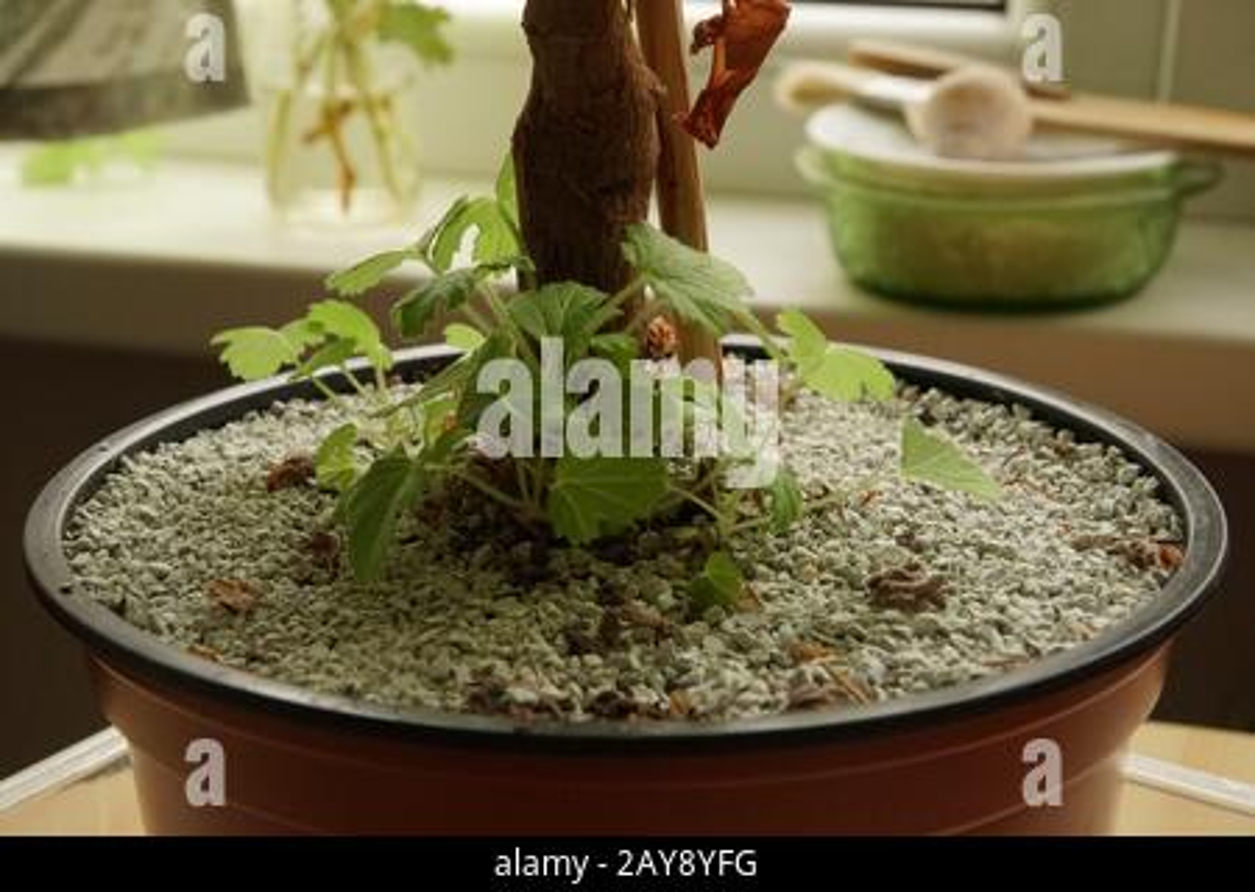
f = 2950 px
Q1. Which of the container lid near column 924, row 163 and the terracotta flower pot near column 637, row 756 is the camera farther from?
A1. container lid

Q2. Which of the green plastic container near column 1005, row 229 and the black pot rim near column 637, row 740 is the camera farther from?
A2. green plastic container

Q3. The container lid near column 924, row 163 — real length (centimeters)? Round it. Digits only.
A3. 16

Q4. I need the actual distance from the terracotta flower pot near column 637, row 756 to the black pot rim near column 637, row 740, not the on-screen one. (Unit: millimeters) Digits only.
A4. 5

